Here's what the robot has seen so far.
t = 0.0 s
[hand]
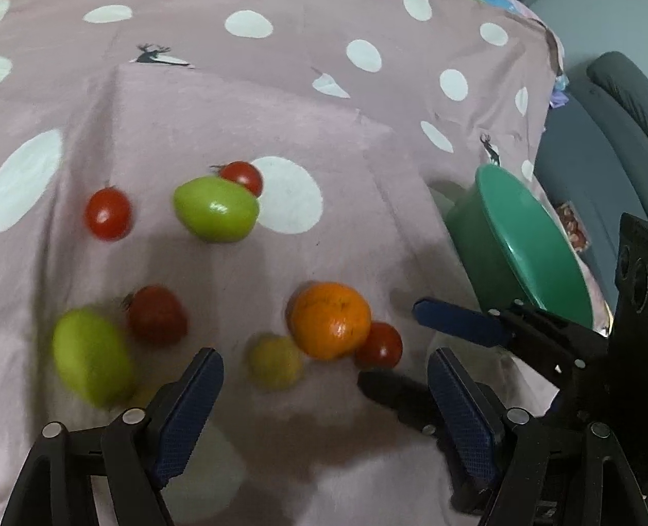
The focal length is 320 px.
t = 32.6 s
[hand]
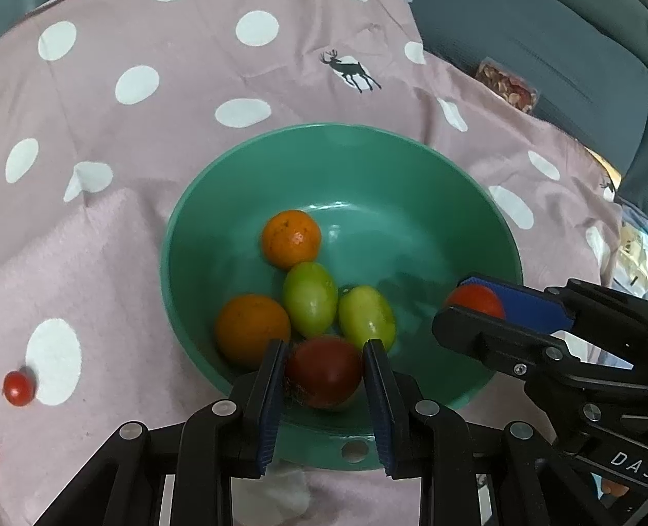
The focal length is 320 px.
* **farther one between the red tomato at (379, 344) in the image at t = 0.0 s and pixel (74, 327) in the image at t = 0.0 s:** red tomato at (379, 344) in the image at t = 0.0 s
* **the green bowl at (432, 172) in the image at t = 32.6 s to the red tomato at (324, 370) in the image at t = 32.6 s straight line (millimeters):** 174
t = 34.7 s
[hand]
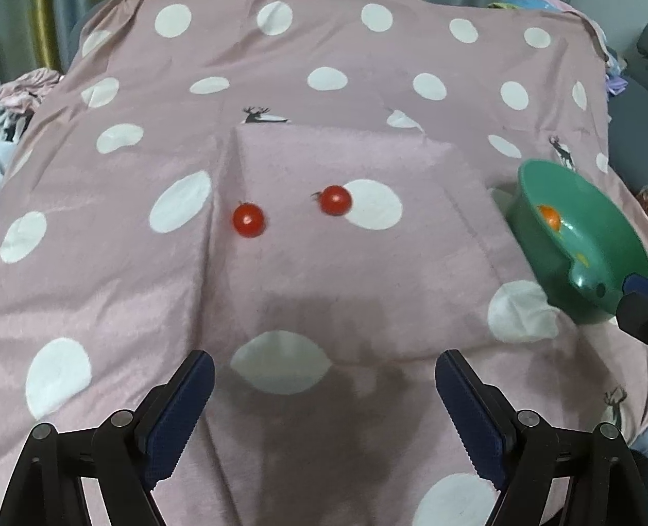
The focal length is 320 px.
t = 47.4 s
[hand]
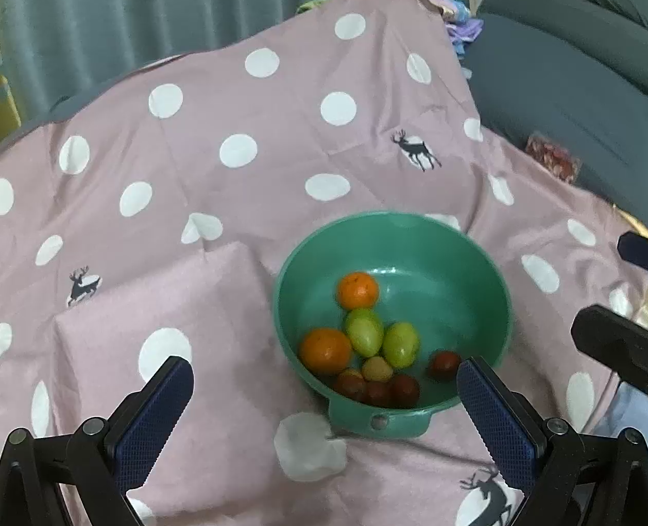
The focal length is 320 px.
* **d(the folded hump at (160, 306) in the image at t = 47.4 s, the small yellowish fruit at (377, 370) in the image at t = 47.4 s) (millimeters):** 250
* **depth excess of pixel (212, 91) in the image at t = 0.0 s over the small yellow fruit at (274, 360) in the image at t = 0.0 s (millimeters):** 71
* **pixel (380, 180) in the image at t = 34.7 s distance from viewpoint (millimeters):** 336
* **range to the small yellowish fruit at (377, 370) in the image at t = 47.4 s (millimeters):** 265
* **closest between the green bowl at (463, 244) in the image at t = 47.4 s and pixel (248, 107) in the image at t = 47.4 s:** green bowl at (463, 244) in the image at t = 47.4 s
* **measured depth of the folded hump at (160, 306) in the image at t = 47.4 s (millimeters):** 331
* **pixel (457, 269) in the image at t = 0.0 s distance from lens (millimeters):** 232
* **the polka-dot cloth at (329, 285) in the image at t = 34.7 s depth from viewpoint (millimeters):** 249
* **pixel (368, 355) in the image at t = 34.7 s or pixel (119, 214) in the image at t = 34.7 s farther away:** pixel (119, 214) in the image at t = 34.7 s
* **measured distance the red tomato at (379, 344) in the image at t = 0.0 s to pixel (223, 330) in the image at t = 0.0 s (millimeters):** 87
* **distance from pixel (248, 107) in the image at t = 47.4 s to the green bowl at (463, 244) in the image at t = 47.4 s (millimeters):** 455
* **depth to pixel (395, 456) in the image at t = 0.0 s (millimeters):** 137
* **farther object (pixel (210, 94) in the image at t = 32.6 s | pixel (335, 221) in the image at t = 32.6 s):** pixel (210, 94) in the image at t = 32.6 s
